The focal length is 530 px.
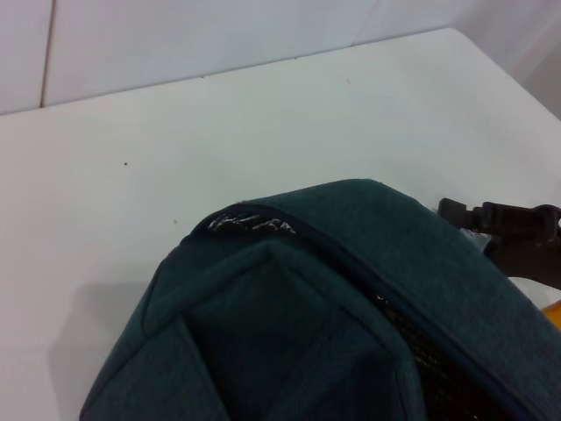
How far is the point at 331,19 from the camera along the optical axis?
0.566m

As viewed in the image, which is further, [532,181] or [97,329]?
[532,181]

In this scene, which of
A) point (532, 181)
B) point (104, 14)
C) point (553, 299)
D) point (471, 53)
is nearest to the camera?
point (104, 14)

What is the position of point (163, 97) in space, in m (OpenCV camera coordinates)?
(-0.095, -0.099, 0.458)

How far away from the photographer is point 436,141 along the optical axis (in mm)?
598

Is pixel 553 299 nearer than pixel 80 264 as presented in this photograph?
No

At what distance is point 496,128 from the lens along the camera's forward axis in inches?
26.58

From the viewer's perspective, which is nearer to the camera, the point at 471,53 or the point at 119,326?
the point at 119,326

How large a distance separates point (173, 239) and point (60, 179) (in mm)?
86

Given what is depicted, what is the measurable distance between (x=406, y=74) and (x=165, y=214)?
0.409 meters

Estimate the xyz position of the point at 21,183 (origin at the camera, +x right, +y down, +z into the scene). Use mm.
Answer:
(-166, -19, 353)

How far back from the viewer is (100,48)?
390 millimetres

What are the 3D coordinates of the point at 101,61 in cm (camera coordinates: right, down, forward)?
(-12.9, -11.3, 40.1)

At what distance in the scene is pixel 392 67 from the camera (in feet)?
2.172

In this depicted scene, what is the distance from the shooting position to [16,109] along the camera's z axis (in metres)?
0.384

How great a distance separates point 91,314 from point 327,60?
408 millimetres

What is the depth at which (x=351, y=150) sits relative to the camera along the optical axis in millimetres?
525

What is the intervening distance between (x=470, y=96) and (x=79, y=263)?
1.814ft

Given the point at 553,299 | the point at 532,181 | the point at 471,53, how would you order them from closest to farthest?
the point at 553,299
the point at 532,181
the point at 471,53

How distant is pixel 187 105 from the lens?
0.466 m

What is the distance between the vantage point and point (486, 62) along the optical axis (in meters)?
0.782

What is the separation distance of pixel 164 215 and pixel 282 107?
0.631 ft

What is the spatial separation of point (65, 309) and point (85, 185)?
0.096 metres
